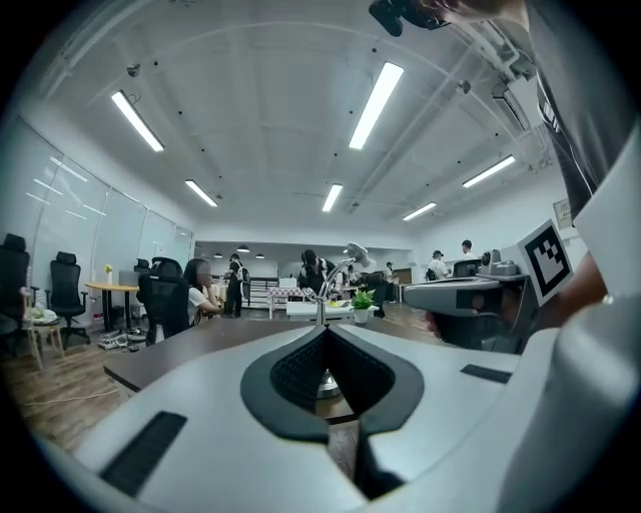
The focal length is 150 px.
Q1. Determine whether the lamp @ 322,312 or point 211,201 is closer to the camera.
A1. the lamp @ 322,312

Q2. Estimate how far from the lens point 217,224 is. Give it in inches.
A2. about 167.0 in

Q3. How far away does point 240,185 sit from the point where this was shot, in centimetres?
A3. about 386.3 cm

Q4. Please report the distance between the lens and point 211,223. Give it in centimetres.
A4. about 418.7 cm

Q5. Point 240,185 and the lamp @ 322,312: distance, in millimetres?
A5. about 4719 mm

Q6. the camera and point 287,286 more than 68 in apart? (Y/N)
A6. Y

